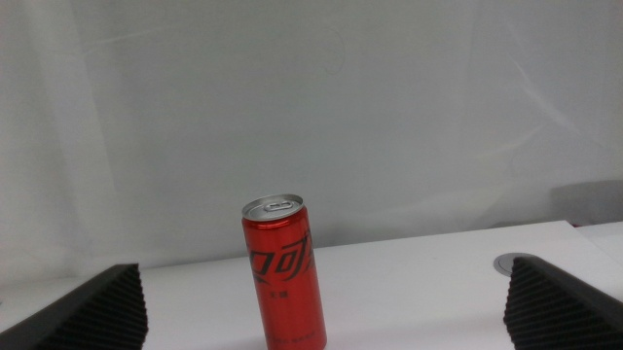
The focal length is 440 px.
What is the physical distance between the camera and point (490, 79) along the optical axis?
0.58m

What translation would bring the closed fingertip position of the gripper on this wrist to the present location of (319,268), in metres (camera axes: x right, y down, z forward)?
(0.012, 0.083, 0.435)

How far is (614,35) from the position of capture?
572 mm

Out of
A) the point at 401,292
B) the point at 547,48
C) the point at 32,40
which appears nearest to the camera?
the point at 401,292

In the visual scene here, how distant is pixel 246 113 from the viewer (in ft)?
1.88

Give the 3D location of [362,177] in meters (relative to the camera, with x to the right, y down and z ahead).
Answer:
(0.080, 0.000, 0.609)

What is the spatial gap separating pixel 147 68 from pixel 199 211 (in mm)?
200

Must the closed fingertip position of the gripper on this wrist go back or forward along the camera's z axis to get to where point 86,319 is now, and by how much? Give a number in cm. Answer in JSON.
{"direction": "back", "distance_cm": 2.6}

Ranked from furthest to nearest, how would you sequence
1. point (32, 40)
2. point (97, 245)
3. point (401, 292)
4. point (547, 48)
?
point (97, 245) > point (547, 48) > point (32, 40) > point (401, 292)

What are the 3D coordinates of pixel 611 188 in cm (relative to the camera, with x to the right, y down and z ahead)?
(44.4, 1.6, 63.8)

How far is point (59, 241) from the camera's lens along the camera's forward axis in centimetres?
61.6

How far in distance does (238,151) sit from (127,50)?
0.18m

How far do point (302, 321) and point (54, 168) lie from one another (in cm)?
40.9

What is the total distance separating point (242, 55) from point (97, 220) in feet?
0.99

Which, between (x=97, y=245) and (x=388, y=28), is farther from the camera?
(x=97, y=245)

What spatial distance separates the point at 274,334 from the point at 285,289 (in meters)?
0.05

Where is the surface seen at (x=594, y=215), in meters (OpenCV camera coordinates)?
(0.425, 0.056, 0.648)

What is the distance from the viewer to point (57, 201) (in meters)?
0.60

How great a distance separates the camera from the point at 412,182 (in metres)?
0.61

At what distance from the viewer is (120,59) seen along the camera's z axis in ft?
1.78

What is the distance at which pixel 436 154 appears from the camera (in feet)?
1.98

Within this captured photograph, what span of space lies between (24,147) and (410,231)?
53.2 centimetres

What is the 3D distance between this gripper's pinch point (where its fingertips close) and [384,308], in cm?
36.2

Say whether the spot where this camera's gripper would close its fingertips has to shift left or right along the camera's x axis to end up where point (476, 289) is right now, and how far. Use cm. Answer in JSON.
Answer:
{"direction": "right", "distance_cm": 17.5}

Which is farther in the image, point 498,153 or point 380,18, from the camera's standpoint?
point 498,153

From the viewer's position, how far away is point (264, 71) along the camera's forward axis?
21.95 inches
